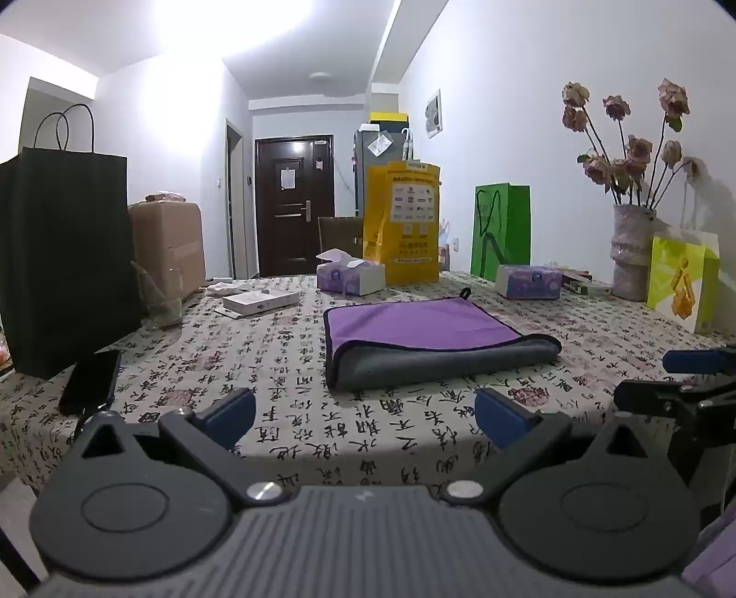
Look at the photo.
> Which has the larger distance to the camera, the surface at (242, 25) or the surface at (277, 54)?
I think the surface at (277, 54).
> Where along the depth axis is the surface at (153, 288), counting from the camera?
The surface at (153, 288) sits about 0.54 m away.
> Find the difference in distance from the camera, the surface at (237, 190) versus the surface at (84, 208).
Approximately 3.68 m.
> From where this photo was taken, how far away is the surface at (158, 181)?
The surface at (158, 181) sits about 2.55 m away.
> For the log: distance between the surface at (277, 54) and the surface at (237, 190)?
Roughly 1.85 m in a straight line.
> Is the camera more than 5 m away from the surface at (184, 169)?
No.
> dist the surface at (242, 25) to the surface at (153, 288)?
Straight line: 3.04 m.
